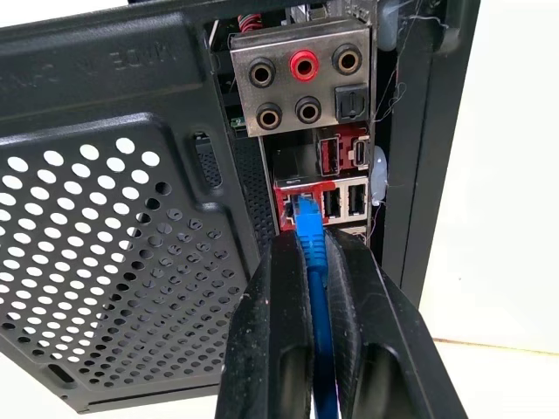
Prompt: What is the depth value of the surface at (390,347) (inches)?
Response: 2.3 in or so.

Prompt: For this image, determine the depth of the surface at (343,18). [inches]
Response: Maybe 3.4 in.

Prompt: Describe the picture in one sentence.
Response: A black gripper holds a blue cable at the ports on the back of a black computer case with a perforated panel.

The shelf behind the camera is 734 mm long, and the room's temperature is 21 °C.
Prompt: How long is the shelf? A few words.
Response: 734 mm long

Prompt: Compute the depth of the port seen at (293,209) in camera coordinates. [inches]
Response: I'd say 4.3 in.

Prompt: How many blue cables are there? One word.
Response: One

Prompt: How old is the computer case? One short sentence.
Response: I can't tell its age from the photo.

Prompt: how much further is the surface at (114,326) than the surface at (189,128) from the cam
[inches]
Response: Around 1.9 in, I think.

